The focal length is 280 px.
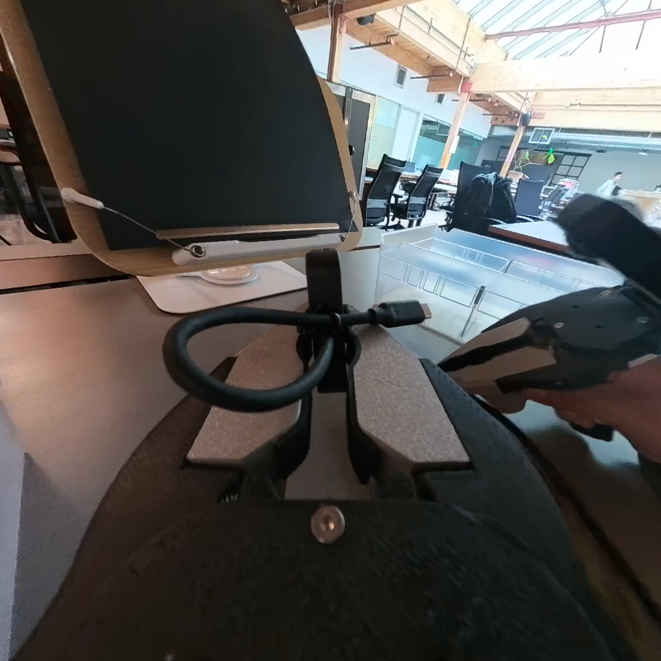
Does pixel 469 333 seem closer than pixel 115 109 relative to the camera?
No

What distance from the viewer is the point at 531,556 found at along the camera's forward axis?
49 mm

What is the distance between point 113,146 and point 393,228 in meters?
4.092

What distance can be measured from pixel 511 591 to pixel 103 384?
0.927 feet

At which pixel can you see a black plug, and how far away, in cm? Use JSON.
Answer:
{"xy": [400, 313], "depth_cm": 11.6}

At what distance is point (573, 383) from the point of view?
0.603 ft

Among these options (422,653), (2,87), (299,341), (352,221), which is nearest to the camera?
(422,653)

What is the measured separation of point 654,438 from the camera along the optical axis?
0.194 metres

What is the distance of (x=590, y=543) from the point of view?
17.6cm

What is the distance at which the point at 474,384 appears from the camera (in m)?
0.226

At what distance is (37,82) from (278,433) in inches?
12.01

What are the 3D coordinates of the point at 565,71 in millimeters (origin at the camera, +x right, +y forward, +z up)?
(4137, 4883, 4555)

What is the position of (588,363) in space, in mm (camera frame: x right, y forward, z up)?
(168, 181, -22)

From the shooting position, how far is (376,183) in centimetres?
262.7

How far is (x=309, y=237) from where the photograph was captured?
0.336 metres

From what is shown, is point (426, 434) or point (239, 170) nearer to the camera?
point (426, 434)

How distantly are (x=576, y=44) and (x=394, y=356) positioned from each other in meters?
8.092

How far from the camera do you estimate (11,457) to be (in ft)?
0.558
